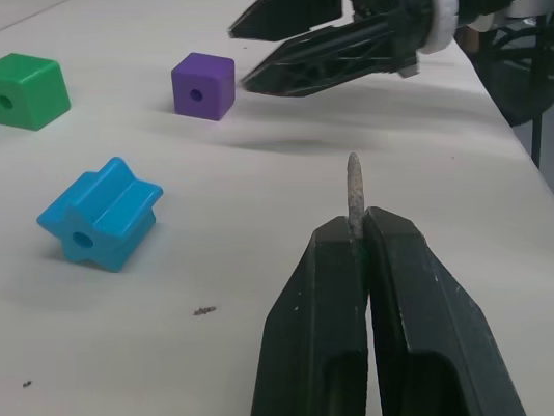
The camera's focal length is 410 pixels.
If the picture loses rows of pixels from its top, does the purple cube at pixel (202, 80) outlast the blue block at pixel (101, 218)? no
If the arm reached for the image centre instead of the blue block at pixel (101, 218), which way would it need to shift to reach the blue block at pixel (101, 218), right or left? left
